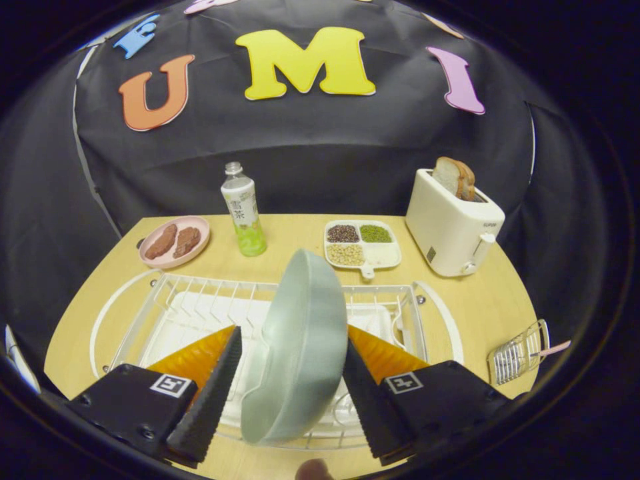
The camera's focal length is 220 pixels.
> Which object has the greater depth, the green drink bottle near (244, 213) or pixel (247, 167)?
pixel (247, 167)
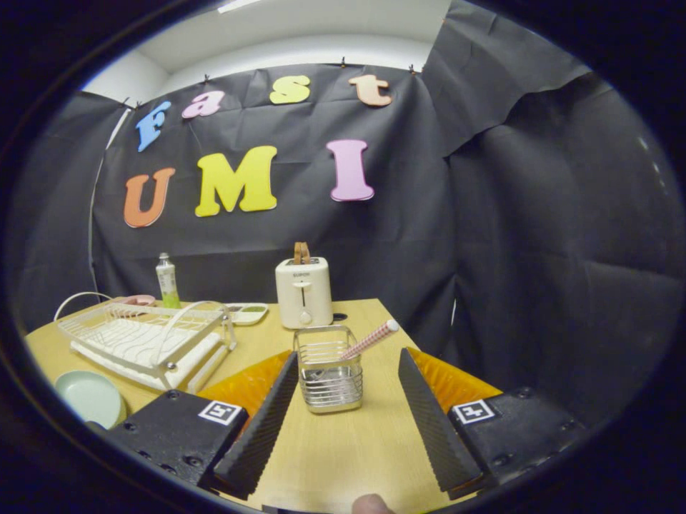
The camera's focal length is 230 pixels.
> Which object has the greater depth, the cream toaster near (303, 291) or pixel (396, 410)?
the cream toaster near (303, 291)
